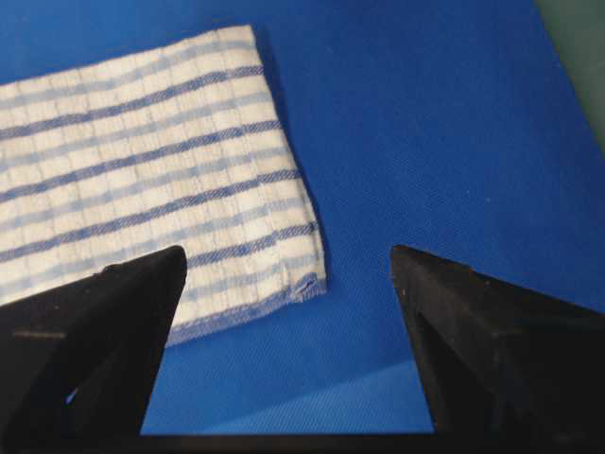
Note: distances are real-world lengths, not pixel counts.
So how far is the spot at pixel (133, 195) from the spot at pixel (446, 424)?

Around 19.5 cm.

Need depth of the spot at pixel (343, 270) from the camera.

Around 27.8 cm.

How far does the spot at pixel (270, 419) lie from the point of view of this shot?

Around 25.6 cm.

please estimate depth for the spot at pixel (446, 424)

Around 12.5 cm.

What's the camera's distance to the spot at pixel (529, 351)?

Around 8.6 cm.

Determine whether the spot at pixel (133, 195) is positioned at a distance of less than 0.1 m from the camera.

No.

